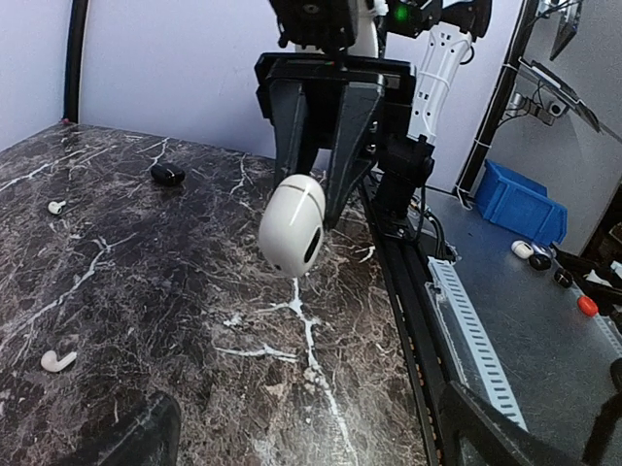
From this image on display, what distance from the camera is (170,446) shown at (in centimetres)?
8.6

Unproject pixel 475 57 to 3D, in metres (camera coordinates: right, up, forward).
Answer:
(0.393, 0.402, 0.615)

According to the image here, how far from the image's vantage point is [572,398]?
27.8 cm

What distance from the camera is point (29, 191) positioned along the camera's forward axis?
36.8 centimetres

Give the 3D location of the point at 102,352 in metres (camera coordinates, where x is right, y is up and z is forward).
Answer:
(-0.162, -0.096, 0.224)

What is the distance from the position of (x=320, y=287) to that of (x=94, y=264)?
0.814ft

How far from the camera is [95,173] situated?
45.8 centimetres

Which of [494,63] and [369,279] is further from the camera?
[494,63]

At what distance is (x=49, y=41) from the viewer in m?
0.500

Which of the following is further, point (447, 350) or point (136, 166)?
point (136, 166)

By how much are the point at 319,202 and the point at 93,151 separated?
0.550 meters

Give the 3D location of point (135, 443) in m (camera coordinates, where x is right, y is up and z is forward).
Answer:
(-0.044, -0.054, 0.067)

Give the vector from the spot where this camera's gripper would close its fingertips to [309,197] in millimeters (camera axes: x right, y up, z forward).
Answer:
(0, 71, 60)

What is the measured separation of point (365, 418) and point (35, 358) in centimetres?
27.4

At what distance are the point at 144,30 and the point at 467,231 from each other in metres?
0.821

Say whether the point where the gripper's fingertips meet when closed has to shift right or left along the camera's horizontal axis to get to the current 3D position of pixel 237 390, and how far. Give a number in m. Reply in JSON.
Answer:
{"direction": "left", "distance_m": 0.053}

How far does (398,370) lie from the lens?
29.0 centimetres

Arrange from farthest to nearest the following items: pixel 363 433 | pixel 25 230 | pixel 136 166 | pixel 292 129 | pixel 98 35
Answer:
pixel 98 35, pixel 136 166, pixel 25 230, pixel 363 433, pixel 292 129

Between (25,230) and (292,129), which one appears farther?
(25,230)

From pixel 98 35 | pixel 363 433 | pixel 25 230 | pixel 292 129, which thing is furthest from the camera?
pixel 98 35

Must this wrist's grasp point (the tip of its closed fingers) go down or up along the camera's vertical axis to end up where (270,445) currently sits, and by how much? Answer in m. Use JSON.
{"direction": "down", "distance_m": 0.095}

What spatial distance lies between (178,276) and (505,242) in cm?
63.1

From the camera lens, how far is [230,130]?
0.721 meters

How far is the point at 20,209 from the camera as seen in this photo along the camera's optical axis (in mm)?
332

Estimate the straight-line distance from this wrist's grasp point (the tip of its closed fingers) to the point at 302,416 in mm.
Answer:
162

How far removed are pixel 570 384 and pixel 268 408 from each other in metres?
0.377

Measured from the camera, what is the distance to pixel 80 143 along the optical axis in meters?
0.539
